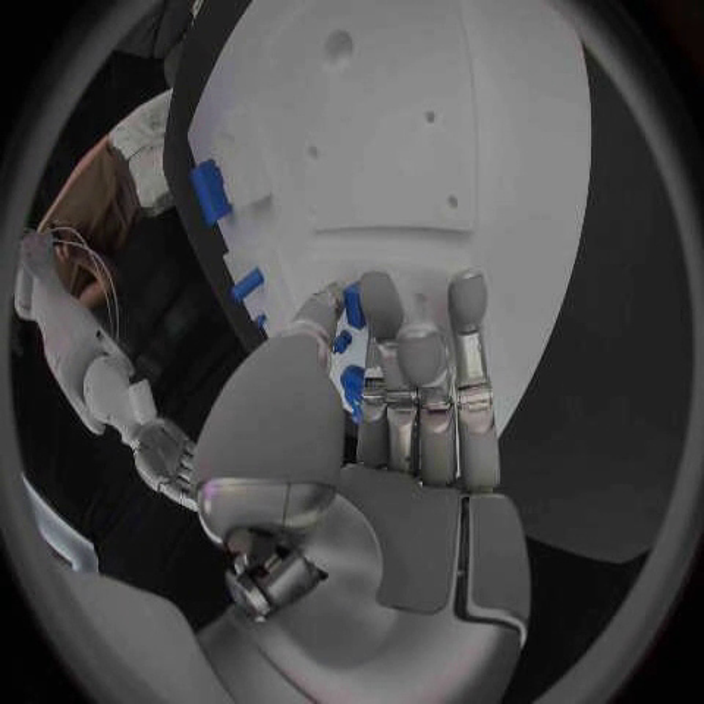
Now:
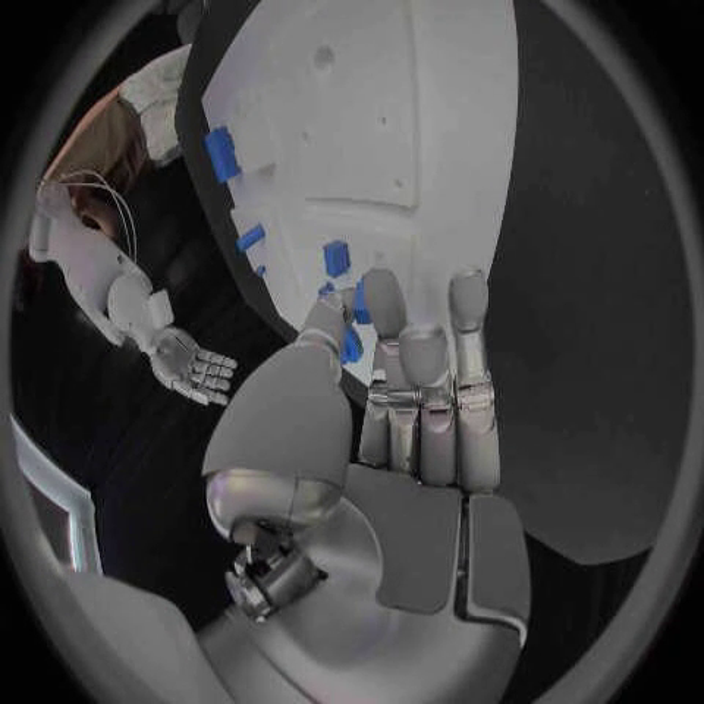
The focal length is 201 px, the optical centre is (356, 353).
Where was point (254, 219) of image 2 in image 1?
[250, 263]
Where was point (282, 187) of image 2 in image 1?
[282, 221]
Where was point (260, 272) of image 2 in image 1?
[260, 321]
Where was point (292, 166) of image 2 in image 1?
[295, 193]
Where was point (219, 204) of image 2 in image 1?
[211, 250]
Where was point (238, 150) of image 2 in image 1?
[228, 184]
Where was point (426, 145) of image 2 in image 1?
[484, 152]
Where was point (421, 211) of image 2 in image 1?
[478, 238]
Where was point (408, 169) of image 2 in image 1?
[466, 182]
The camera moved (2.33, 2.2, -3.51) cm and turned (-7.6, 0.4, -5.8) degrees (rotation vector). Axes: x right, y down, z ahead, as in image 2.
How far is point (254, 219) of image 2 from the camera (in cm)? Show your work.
Match in image 1: (250, 263)
Lens distortion: too large to triangulate
Depth ≈ 23.1 cm
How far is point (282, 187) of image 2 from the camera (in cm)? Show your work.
Match in image 1: (282, 221)
Lens distortion: too large to triangulate
Depth ≈ 17.9 cm
